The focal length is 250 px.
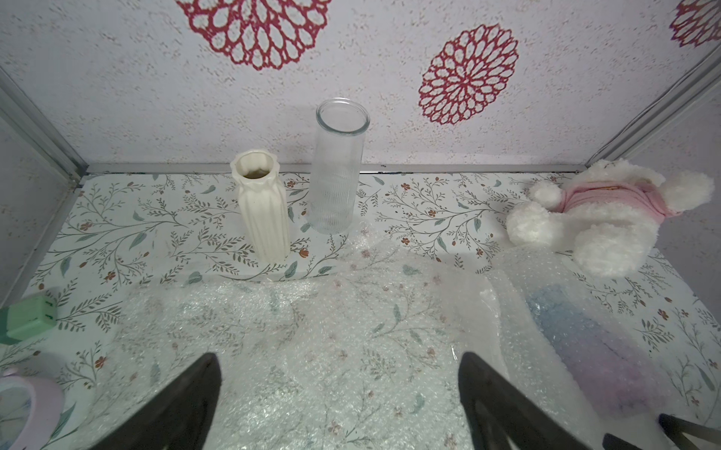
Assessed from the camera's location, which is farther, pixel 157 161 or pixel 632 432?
pixel 157 161

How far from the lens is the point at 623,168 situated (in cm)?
46.1

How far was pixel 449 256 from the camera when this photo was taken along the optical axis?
445 millimetres

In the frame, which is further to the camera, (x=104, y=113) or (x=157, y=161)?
(x=157, y=161)

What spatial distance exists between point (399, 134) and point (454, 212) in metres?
0.187

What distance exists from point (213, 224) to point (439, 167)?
0.478 m

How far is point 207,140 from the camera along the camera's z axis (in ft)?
1.574

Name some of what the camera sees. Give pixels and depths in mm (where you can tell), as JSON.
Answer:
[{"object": "clear glass vase", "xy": [337, 168]}, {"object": "bare cream vase", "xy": [261, 210], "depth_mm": 289}]

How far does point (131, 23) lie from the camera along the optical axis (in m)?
0.326

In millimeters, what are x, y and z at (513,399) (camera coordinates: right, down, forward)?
(46, 45, 68)

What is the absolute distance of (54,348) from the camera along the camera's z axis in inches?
12.49

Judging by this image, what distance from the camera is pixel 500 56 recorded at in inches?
16.67

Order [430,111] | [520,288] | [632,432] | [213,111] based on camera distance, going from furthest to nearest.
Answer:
[430,111], [213,111], [520,288], [632,432]

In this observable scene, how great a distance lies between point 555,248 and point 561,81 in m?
0.298

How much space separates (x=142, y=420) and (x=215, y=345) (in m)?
0.315

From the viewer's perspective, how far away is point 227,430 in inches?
11.51

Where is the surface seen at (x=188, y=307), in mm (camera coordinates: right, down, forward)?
(-218, 112, 356)

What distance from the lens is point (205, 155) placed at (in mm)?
506
